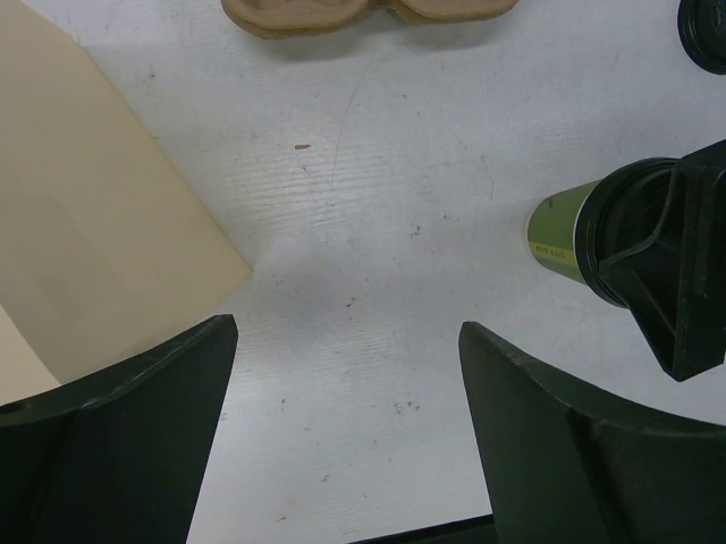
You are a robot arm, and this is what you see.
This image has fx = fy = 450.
- To push the brown pulp cup carrier at pixel [263, 17] away from the black lid at pixel [701, 17], should I put my hand on the left or right side of the brown pulp cup carrier at pixel [263, 17], as seen from the camera?
A: left
B: right
- B
- Hand placement for shoving the black lid at pixel [701, 17] away from the gripper: right or left side of it, from the camera's view?
A: left
B: right
- A
